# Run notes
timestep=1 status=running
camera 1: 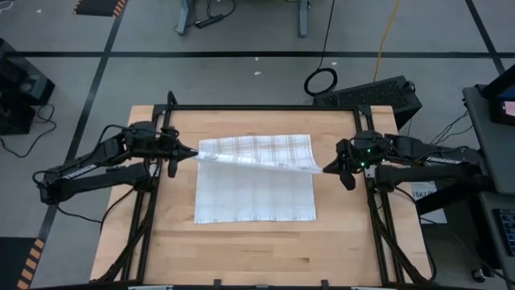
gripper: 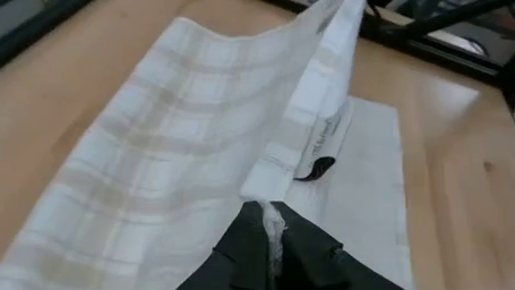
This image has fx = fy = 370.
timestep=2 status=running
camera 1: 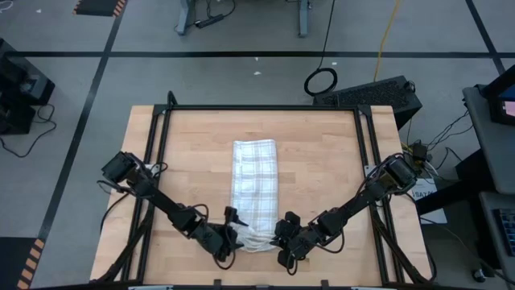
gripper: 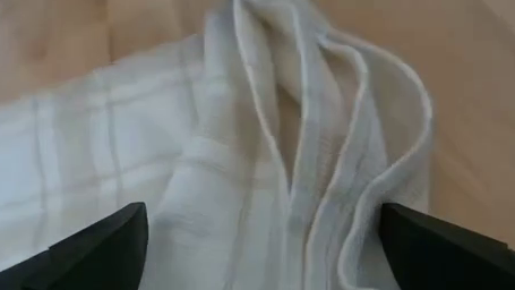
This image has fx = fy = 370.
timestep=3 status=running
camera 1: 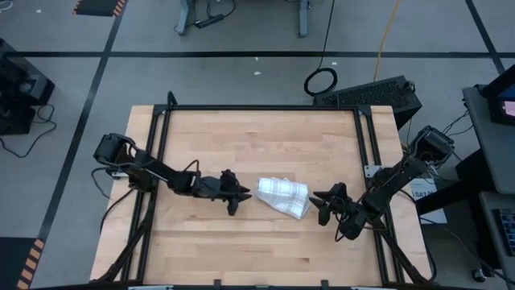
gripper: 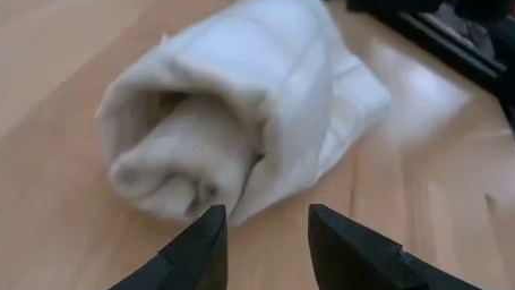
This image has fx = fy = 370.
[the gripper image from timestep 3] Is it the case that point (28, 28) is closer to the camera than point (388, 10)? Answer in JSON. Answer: {"answer": true}
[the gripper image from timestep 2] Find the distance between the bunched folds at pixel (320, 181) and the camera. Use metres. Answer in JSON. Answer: {"answer_m": 0.124}
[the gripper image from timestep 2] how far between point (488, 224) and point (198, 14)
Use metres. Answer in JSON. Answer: {"answer_m": 0.182}
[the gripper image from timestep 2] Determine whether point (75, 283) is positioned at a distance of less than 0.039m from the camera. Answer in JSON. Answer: {"answer": false}
